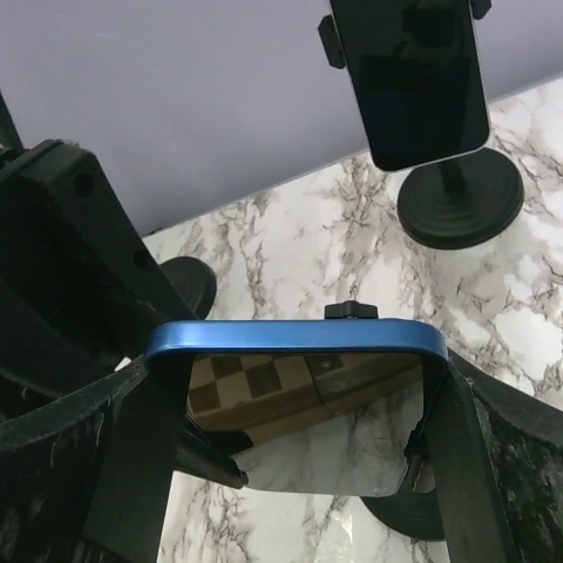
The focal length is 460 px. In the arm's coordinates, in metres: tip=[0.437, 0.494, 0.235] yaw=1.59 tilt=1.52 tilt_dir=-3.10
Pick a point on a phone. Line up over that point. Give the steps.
Phone: pixel (411, 52)
Spot straight below the gripper: (433, 488)
Gap right in the picture ≈ 0.053 m, ignoring height (the point only appears left of the landing spot because of the viewpoint)
Gap up in the picture ≈ 0.178 m
Picture right, in the arm's axes = (cos(yaw), sin(yaw)) = (cos(1.59), sin(1.59)) = (-0.019, 1.000)
Picture up, in the arm's axes = (-sin(yaw), cos(yaw)) = (-1.000, -0.019)
Move = gap right × picture right + gap up × picture up = 0.053 × (-0.019, 1.000) + 0.178 × (-1.000, -0.019) = (-0.179, 0.050) m
Goal = tip + move = (0.437, 0.494) + (-0.179, 0.050) = (0.258, 0.544) m
Length of the move = √((-0.179)² + 0.050²) = 0.186 m
Already lined up (within 0.02 m)? 0.186 ≥ 0.02, so no
